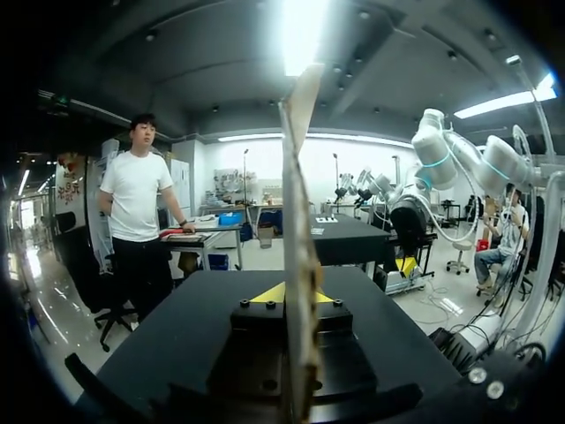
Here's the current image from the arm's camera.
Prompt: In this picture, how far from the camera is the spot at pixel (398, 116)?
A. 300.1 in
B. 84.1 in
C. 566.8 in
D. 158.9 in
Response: D. 158.9 in

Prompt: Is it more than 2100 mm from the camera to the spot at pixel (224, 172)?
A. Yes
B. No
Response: A. Yes

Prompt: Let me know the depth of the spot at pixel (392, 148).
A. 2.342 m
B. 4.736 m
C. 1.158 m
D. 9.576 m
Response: B. 4.736 m

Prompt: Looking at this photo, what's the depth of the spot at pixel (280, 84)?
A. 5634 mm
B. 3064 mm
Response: B. 3064 mm

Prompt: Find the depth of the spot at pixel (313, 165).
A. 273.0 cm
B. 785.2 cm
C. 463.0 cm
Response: C. 463.0 cm

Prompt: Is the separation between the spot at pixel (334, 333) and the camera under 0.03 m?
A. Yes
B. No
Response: B. No

